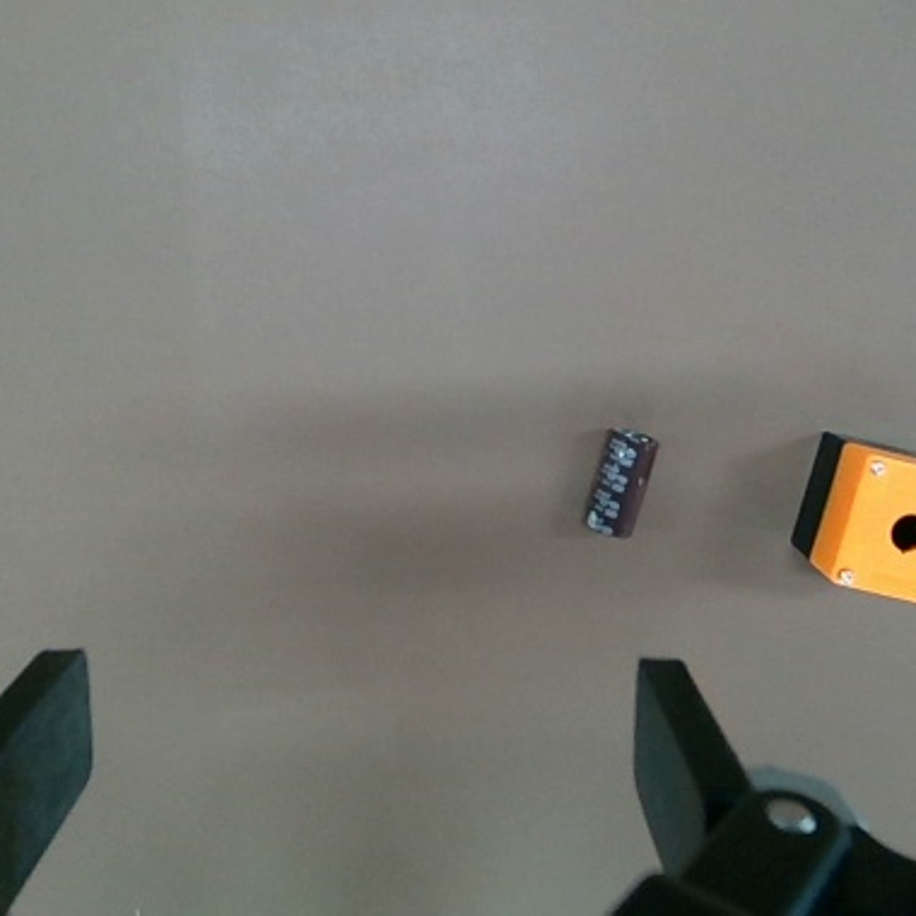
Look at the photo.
[INFO] jaw tips to the orange box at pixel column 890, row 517 forward along the gripper's axis (metres): 0.344
[INFO] the orange box left or right of hand: right
